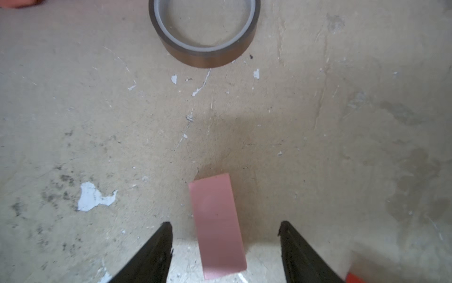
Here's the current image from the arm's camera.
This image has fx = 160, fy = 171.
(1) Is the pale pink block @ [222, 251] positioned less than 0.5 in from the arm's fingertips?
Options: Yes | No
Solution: No
